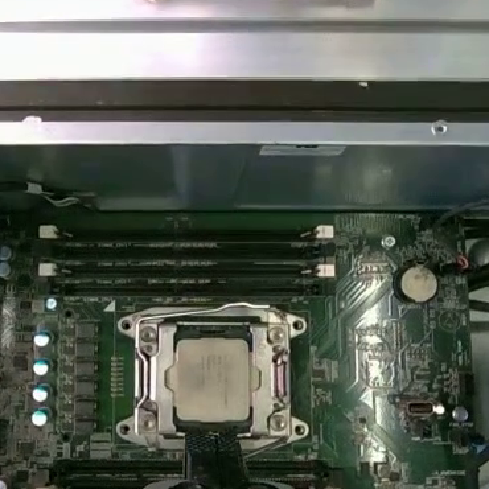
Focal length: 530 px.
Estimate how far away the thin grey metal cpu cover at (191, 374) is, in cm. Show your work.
True size: about 8.2 cm
Edge pixels: (136, 374), (289, 376)
Size in the image = sqrt((289 - 136)^2 + (376 - 374)^2) = 153 px
Depth = focal length * true size / size in the image = 530 * 8.2 / 153 = 28.4 cm
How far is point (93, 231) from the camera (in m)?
0.29
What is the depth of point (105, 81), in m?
0.15
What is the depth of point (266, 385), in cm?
27.7
